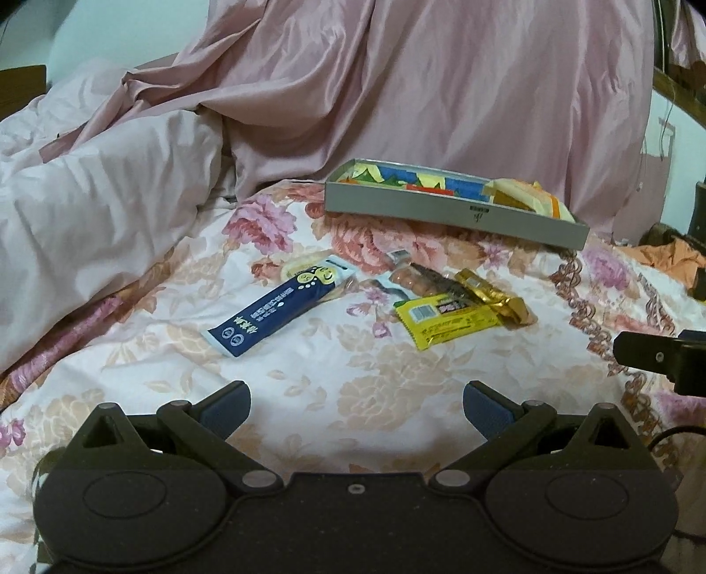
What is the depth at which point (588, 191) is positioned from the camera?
63.4cm

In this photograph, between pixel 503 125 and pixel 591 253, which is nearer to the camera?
pixel 591 253

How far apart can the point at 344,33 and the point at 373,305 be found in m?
0.541

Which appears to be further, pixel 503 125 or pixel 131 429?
pixel 503 125

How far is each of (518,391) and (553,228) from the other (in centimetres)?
22.5

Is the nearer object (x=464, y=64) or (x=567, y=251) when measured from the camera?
(x=567, y=251)

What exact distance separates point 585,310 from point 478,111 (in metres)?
0.466

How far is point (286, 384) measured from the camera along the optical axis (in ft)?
0.767

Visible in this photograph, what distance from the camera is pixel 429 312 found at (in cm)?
31.3

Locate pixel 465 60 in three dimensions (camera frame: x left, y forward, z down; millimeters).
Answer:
(-230, 531, -517)

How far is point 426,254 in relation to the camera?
40.8 centimetres

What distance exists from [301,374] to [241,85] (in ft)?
1.413

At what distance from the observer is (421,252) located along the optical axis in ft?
1.340

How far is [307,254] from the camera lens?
410 mm

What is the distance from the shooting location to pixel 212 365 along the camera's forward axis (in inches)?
9.19

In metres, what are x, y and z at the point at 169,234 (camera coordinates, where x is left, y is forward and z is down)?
(0.226, 0.345, -0.084)

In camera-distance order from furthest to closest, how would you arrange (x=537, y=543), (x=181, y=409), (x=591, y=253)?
1. (x=591, y=253)
2. (x=181, y=409)
3. (x=537, y=543)

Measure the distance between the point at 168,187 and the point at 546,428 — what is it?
415 mm

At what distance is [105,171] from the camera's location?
0.236 meters

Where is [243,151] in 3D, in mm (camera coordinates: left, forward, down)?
(184, 473, -248)

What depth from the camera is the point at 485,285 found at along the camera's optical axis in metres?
0.344

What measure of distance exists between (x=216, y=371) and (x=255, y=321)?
0.066 m

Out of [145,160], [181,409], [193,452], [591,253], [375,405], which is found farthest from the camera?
[591,253]
